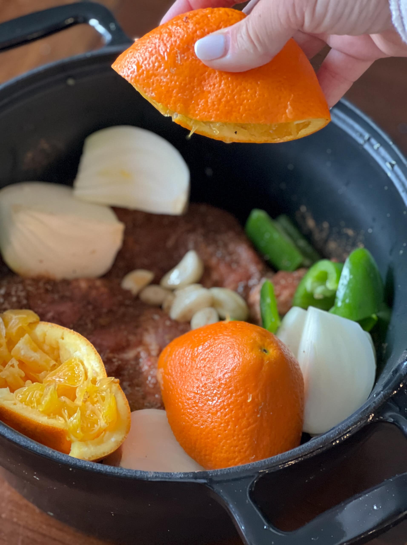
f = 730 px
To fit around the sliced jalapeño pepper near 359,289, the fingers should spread 0.023 meters.
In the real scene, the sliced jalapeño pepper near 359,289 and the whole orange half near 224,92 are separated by 0.130 meters, point to point.
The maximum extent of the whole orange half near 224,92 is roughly 0.087 meters.
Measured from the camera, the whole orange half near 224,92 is 0.295 meters away.
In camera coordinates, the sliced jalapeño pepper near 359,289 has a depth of 0.369 meters.
